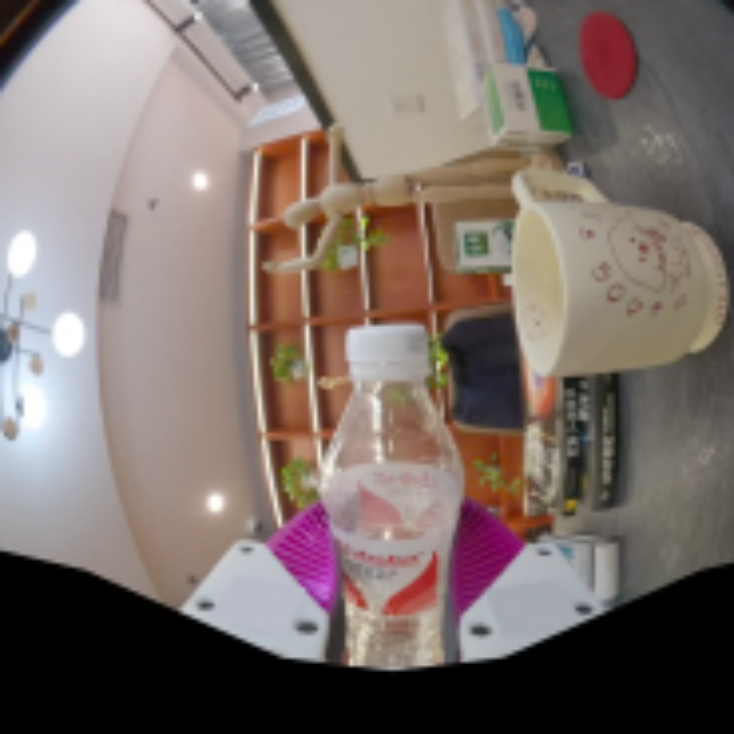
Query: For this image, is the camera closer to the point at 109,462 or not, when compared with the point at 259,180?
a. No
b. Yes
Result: b
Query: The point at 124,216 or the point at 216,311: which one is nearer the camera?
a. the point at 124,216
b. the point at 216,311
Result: a
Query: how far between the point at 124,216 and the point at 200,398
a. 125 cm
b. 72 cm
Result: a
